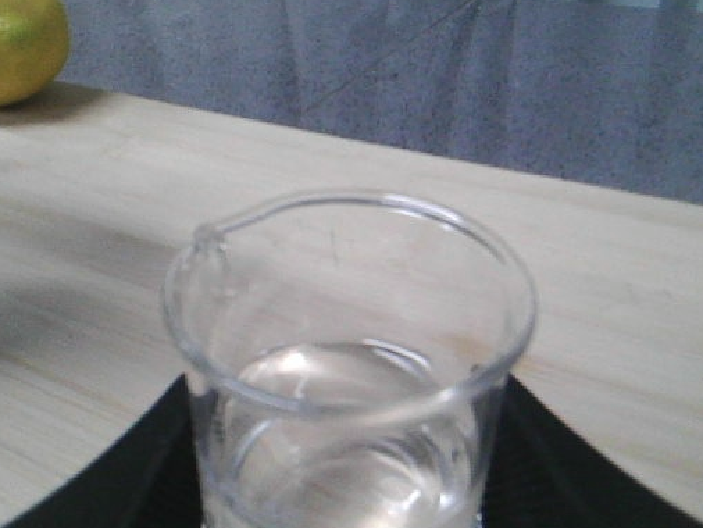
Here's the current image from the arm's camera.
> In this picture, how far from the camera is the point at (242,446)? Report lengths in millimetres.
About 138 millimetres.
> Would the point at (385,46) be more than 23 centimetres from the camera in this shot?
Yes
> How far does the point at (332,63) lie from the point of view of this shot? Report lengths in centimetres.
Estimated at 42.6 centimetres.
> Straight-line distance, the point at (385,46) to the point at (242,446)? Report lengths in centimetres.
36.5 centimetres or so.
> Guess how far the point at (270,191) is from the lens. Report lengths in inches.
Roughly 9.9 inches from the viewpoint.
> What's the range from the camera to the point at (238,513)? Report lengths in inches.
The camera is 5.1 inches from the point at (238,513).
